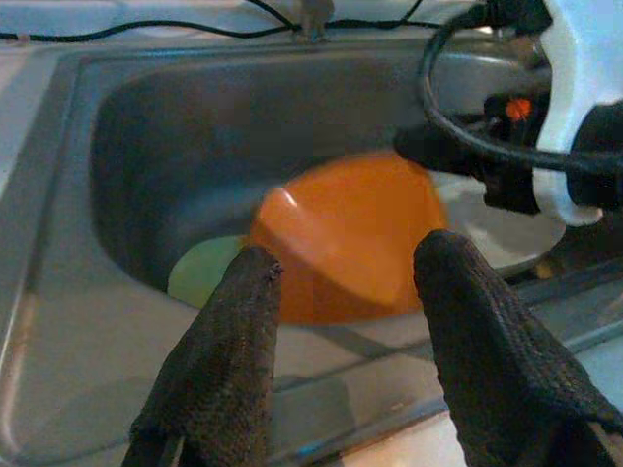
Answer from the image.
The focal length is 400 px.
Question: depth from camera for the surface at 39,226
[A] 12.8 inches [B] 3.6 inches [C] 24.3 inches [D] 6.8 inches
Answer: D

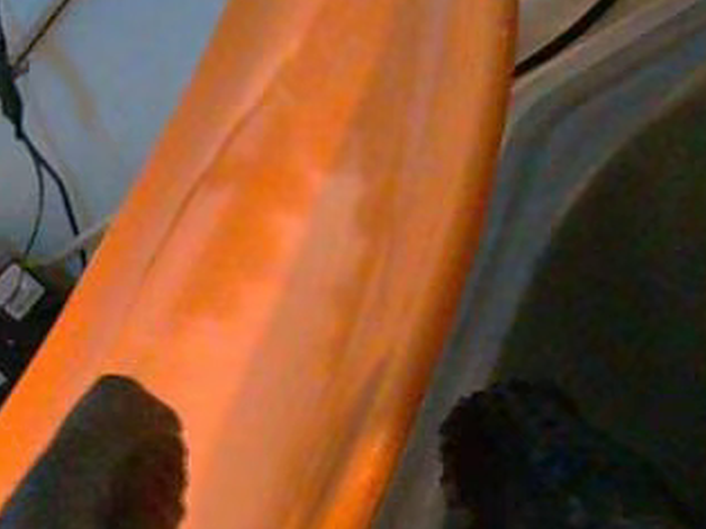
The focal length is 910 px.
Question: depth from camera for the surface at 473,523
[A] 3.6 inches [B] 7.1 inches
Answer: A

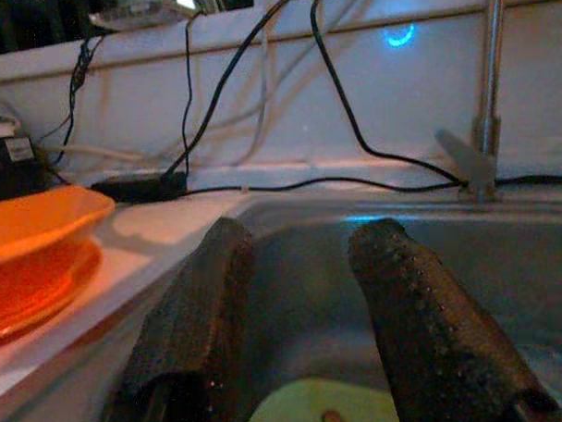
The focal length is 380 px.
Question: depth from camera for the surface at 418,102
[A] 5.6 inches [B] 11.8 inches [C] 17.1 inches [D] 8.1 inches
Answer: C

